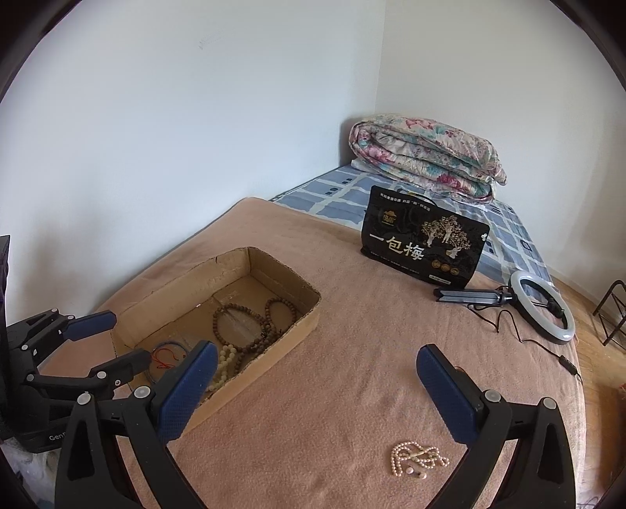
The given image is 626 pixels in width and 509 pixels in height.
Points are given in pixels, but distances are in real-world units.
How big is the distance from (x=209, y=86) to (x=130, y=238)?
14.02 inches

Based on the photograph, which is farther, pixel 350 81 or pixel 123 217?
pixel 350 81

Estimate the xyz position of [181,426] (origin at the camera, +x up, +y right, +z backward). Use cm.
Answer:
(-5.7, -4.9, -6.5)

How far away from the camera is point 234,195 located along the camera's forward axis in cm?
59.3

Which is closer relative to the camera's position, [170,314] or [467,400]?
[467,400]

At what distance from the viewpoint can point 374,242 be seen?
1.523 feet

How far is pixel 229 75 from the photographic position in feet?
1.262

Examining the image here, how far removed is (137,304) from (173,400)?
27.9 centimetres

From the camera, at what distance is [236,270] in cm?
38.7

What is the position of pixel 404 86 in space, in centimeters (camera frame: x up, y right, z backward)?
(113.0, 54.5, -106.6)

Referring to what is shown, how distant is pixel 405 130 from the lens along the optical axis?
842 mm

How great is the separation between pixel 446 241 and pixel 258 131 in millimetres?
538

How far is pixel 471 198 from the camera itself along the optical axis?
2.927 feet

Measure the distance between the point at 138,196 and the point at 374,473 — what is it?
1.845 feet

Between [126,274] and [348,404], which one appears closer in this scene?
[348,404]

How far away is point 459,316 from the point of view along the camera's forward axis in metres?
0.380

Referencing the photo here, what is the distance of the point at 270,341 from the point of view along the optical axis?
0.979 ft
